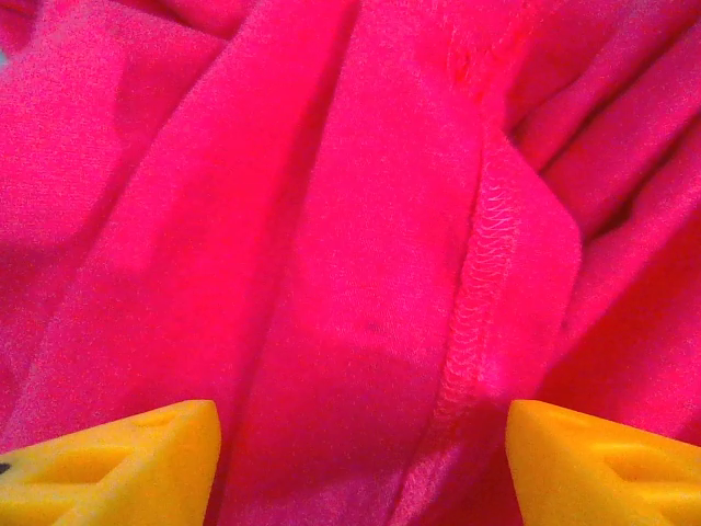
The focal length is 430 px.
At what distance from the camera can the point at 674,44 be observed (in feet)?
0.306

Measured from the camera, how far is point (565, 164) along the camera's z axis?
0.334 ft

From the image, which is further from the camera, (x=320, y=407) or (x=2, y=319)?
(x=2, y=319)

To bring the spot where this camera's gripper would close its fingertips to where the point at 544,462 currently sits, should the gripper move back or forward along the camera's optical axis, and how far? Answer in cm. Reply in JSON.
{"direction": "back", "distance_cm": 1.7}

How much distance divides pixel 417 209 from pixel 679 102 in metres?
0.059

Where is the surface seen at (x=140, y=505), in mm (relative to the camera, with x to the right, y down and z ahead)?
(-32, 36, 63)

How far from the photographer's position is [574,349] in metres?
0.100

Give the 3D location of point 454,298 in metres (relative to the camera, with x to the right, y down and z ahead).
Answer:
(0.021, 0.008, 0.094)

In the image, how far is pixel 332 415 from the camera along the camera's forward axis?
0.096 metres

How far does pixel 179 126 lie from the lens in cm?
10.9

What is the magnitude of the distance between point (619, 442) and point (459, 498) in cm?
4.4

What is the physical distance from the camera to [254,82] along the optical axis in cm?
11.0

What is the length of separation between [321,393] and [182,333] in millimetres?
41

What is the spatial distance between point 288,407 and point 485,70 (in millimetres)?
90

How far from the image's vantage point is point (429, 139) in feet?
0.317

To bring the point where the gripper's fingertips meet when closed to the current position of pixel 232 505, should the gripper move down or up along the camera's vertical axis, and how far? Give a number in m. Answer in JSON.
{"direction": "down", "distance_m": 0.023}

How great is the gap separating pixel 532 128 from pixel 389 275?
5.1cm

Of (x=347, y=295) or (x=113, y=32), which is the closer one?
(x=347, y=295)

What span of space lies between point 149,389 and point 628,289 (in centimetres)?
11.7

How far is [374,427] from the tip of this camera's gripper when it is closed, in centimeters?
0.3

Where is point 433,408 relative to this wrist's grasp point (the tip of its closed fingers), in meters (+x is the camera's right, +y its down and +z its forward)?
(0.015, -0.004, -0.001)

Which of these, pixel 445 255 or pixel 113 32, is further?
pixel 113 32

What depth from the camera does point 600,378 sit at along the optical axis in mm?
96

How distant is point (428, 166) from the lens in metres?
0.097

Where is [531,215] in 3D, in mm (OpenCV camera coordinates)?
(38, -11, 93)
